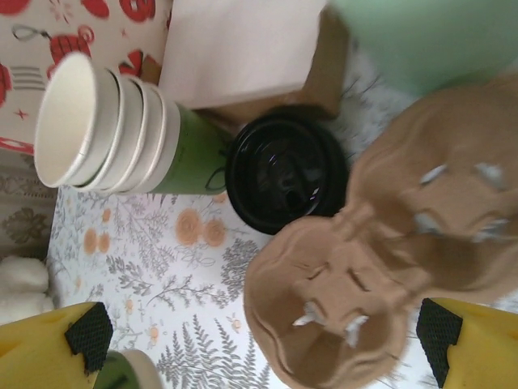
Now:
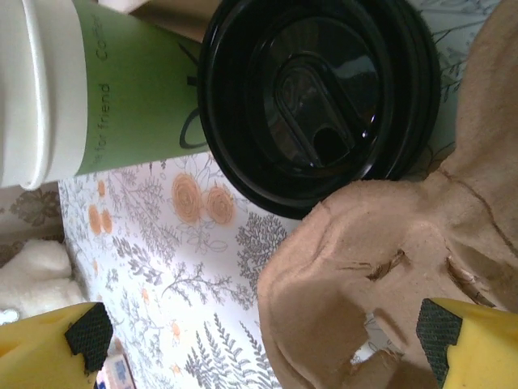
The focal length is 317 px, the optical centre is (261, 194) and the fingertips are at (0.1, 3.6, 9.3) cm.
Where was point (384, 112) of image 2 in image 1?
[320, 186]
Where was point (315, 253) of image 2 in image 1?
[281, 252]
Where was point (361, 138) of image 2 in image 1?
[309, 199]
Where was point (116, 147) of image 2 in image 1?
[176, 181]
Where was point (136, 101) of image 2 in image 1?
[194, 158]
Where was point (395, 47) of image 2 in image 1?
[327, 158]
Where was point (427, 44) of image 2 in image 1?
[340, 158]
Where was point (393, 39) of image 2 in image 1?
[327, 154]
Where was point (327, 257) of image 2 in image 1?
[287, 255]
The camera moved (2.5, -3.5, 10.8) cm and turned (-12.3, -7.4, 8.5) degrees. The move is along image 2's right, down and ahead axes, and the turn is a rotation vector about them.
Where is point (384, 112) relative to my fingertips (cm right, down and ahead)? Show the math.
Match in image 1: (320, 186)
Lens distortion: small
Corrected for the turn = (320, 186) rotated by (12.3, 7.4, -8.5) degrees = (359, 103)
Parallax in x = 359 − 384 = -25 px
Pixels from centre = 359 − 261 = 98 px
Depth = (focal length × move right − pixels from centre × move ahead) / parallax = (317 × 2.5 − 98 × 10.8) / (-25) = (792.5 − 1058.4) / (-25) = -265.9 / (-25) = 10.6 cm
Right of the camera = (x − centre x) × depth / focal length = (384 − 261) × 10.6 / 317 = 4.1 cm
Down from the camera = (y − centre y) × depth / focal length = (112 − 194) × 10.6 / 317 = -2.7 cm
Offset = (right, down, depth) − fingertips = (4.1, -2.7, 10.6) − (0.1, 3.6, 9.3) = (4.0, -6.3, 1.3) cm
Between the fingers? no
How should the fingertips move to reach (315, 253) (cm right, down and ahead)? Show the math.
Match in image 1: (281, 252)
Lens distortion: small
Corrected for the turn = (281, 252) rotated by (12.3, 7.4, -8.5) degrees = (325, 177)
Parallax in y = 177 − 253 = -76 px
Pixels from centre = 177 − 194 = -17 px
Depth = (focal length × move down − pixels from centre × move ahead) / parallax = (317 × (-3.5) − (-17) × 10.8) / (-76) = (-1109.5 − (-183.6)) / (-76) = -925.9 / (-76) = 12.2 cm
Right of the camera = (x − centre x) × depth / focal length = (315 − 261) × 12.2 / 317 = 2.1 cm
Down from the camera = (y − centre y) × depth / focal length = (253 − 194) × 12.2 / 317 = 2.3 cm
Offset = (right, down, depth) − fingertips = (2.1, 2.3, 12.2) − (0.1, 3.6, 9.3) = (2.0, -1.3, 2.9) cm
Between the fingers? no
